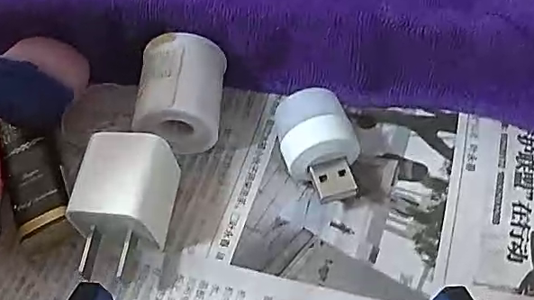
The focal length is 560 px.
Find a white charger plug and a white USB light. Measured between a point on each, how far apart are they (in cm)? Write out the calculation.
White charger plug: at (121, 189), depth ≈ 15.5 cm
White USB light: at (315, 145), depth ≈ 16.5 cm
Difference in the image plane ≈ 5.8 cm
Depth difference = 16.5 − 15.5 = 1.0 cm
Total distance = √(difference in the image plane² + depth difference²) = √(5.8² + 1.0²) = 5.9 cm
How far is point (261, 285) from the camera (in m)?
0.160
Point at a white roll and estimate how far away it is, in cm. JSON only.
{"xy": [181, 92], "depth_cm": 17.0}
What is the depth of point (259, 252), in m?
0.166
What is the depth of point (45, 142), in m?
0.186
